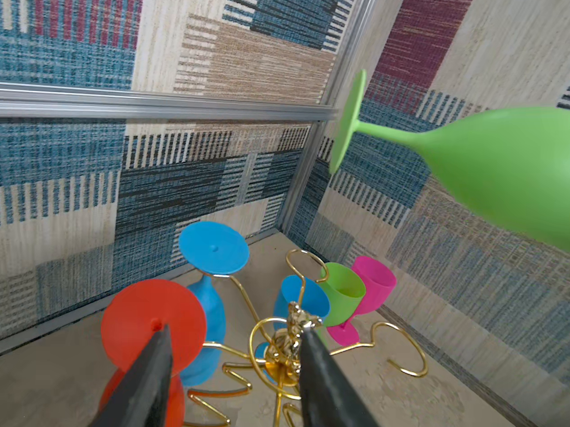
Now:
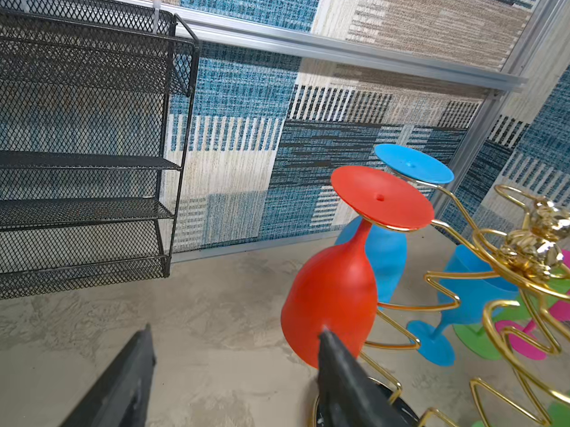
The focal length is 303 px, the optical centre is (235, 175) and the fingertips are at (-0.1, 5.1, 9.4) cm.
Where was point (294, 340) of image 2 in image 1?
out of view
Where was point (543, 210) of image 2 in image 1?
[295, 314]
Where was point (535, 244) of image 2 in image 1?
[289, 347]
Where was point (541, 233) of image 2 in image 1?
[293, 336]
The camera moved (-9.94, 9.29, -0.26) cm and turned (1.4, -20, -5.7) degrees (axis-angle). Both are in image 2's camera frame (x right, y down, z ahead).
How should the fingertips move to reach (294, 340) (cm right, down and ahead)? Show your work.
In image 1: out of view, so can't triangulate
Estimated depth ≈ 29.1 cm
Right of the camera ≈ 5.7 cm
Down from the camera ≈ 14.9 cm
Offset = (right, down, depth) − fingertips = (5.7, 14.9, 29.1) − (-0.1, 5.1, 9.4) = (5.8, 9.8, 19.7) cm
Between the fingers? no
